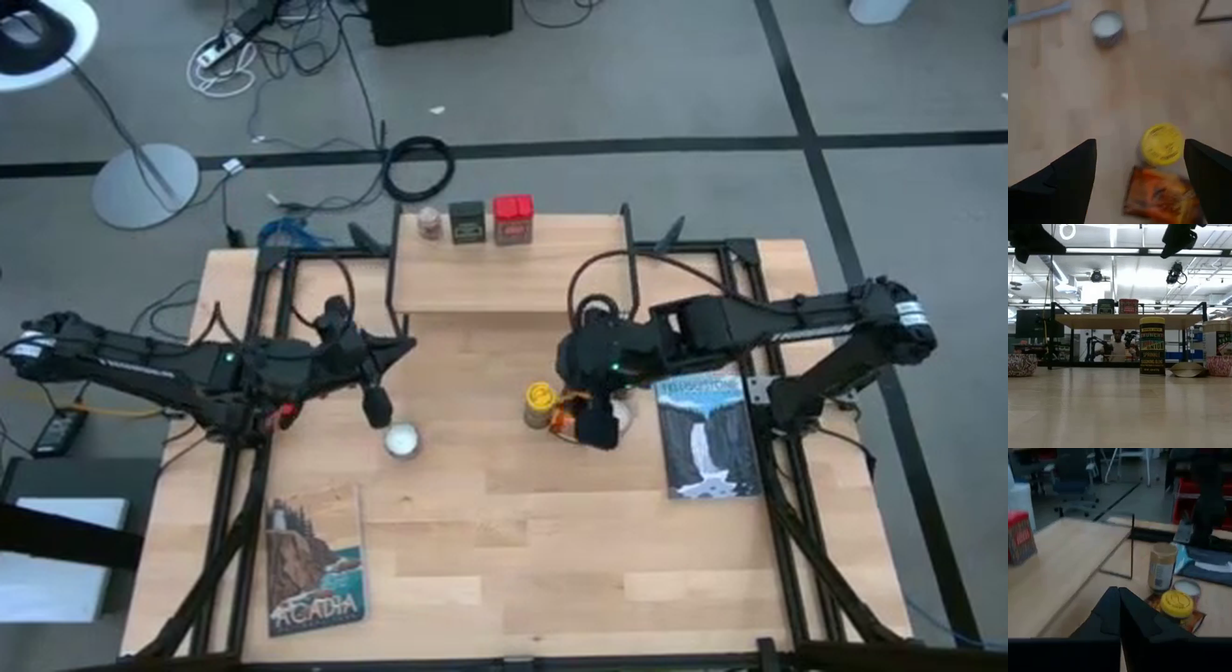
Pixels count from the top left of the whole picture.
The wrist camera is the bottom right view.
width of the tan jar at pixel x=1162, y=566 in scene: 5.4 cm.
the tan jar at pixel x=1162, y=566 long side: 11.9 cm.
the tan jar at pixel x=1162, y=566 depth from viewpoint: 43.9 cm.
